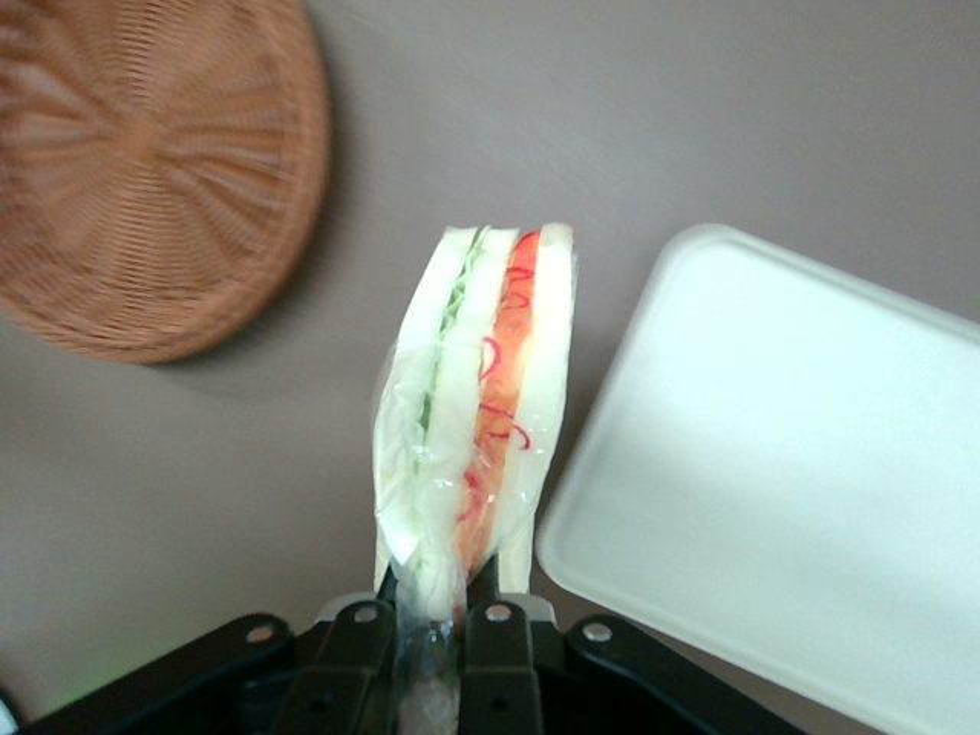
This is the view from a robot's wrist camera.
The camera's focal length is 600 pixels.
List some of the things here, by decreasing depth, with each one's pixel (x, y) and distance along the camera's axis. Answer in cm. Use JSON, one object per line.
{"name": "brown wicker basket", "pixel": [164, 163], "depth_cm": 40.8}
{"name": "white plastic tray", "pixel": [774, 473], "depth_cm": 39.5}

